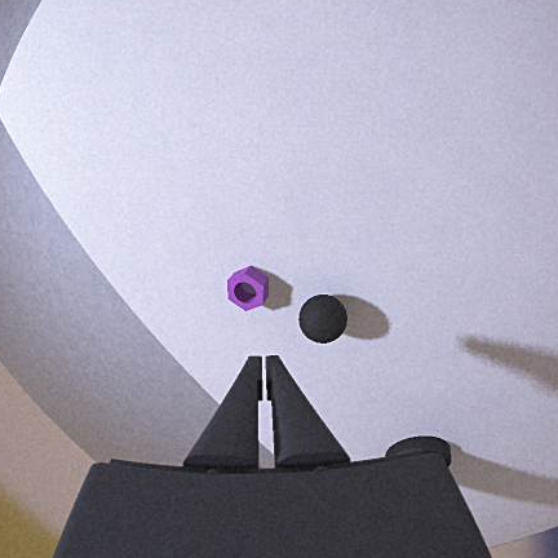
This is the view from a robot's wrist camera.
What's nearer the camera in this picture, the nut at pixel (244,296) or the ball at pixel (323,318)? The ball.
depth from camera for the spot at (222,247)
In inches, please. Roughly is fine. 10 inches.
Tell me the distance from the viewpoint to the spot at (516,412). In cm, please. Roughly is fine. 25 centimetres.
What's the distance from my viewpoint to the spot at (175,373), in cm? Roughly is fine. 157 centimetres.
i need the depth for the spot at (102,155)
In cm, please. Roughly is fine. 24 centimetres.
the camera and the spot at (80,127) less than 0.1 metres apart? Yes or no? No.
